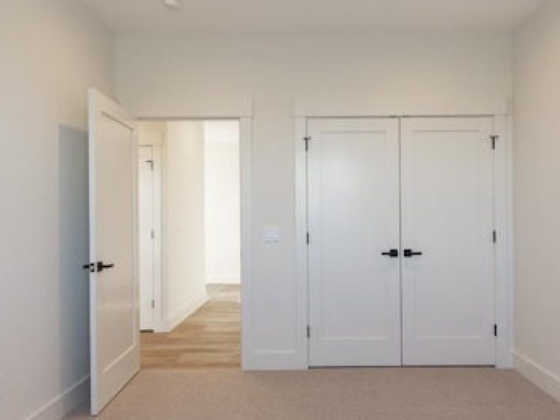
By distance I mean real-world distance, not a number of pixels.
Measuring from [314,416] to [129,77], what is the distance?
291 centimetres

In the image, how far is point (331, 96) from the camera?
369 cm

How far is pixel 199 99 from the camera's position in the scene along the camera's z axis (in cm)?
375

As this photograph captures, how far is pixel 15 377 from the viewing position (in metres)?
2.43

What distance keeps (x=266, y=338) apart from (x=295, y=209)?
1.06 metres

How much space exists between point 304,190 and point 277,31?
4.19 feet

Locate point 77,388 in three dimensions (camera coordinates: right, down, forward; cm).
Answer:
(-131, 117, 305)

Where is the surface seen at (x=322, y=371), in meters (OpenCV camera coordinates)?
(0.34, 1.28, 3.60)

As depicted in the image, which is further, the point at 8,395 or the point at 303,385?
the point at 303,385

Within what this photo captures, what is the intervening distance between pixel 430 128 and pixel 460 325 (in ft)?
5.32

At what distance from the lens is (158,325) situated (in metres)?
5.05

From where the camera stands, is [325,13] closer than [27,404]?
No

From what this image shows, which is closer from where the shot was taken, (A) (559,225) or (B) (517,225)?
(A) (559,225)

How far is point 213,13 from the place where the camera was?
131 inches

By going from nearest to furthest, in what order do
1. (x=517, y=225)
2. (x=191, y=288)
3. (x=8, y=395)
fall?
(x=8, y=395) < (x=517, y=225) < (x=191, y=288)

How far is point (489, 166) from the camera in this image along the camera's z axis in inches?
143

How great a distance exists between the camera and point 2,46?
2.39m

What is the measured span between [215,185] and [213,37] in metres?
5.34

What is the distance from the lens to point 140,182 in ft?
16.8

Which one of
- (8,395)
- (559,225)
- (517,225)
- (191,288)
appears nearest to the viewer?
(8,395)

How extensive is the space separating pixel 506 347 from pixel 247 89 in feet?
9.65

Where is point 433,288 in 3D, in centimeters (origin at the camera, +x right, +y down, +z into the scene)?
(126, 64, 366)

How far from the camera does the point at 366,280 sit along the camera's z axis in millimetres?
3694
